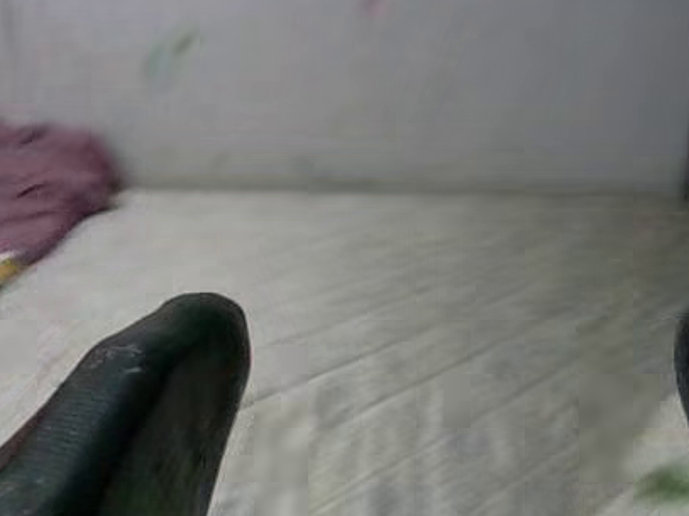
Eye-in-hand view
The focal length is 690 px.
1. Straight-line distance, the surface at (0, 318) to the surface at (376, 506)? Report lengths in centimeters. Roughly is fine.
64 centimeters
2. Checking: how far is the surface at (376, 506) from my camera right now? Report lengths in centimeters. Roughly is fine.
63 centimeters
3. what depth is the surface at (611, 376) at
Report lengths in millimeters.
808 millimeters
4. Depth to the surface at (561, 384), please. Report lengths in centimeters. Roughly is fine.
80 centimeters
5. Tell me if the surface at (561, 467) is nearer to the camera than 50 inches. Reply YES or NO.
YES
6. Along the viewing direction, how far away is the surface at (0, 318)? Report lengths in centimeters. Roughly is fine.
100 centimeters
